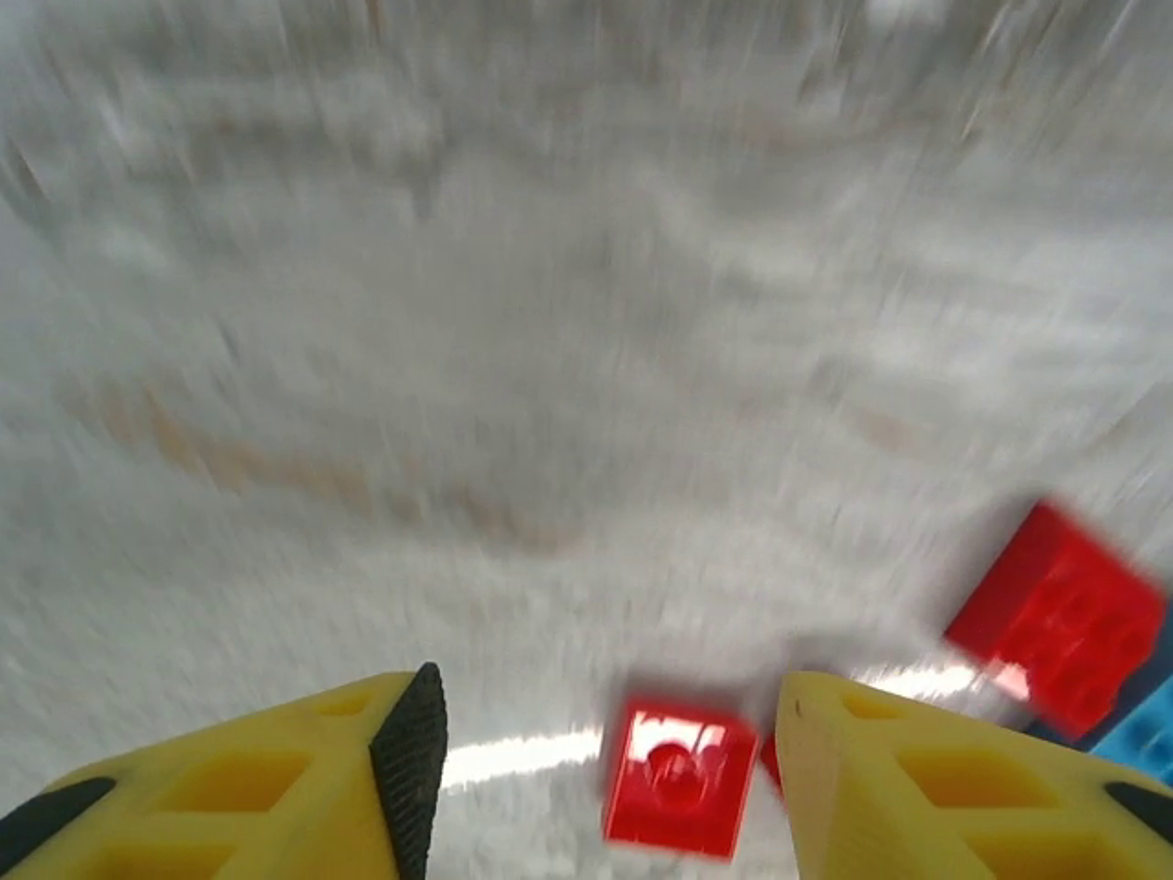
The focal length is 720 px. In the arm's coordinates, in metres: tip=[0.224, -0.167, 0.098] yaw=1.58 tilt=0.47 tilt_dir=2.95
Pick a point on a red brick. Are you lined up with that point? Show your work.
Red brick: at (679, 780)
Going straight down, the gripper lands at: (570, 587)
Offset right in the picture ~ 0.026 m
Offset up in the picture ~ -0.045 m
Picture right, in the arm's axes = (cos(yaw), sin(yaw)) = (cos(1.58), sin(1.58)) = (-0.009, 1.000)
Picture up, in the arm's axes = (-sin(yaw), cos(yaw)) = (-1.000, -0.009)
Move = offset right * picture right + offset up * picture up = 0.026 * (-0.009, 1.000) + (-0.045) * (-1.000, -0.009) = (0.045, 0.026) m
Goal = tip + move = (0.224, -0.167) + (0.045, 0.026) = (0.269, -0.141) m
Length of the move = sqrt(0.045**2 + 0.026**2) = 0.052 m
Lined up (within 0.02 m)? 0.052 >= 0.02, so no
